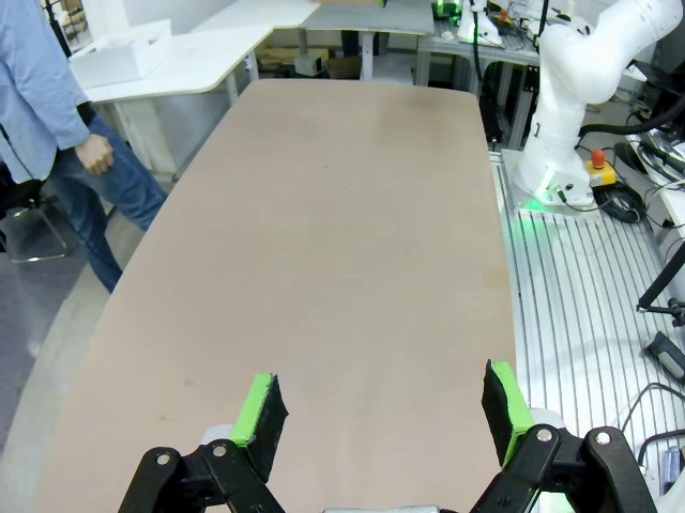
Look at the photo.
quick q: the surface at column 238, row 278 under 40 cm from the cam? (yes/no) No
How far is it from the surface at column 169, row 189 over to the surface at column 576, row 424? Answer in centimetres. Number only. 223.8
How far into the scene is the surface at column 169, row 189, counting from the camera? Answer in centimetres. Number only. 211.1
ok so the surface at column 349, row 51 and the surface at column 442, row 218, which one is further away from the camera in this shot surface at column 349, row 51
What distance is the surface at column 576, row 424 from the camera at? Answer in centimetres. Number only. 51.9
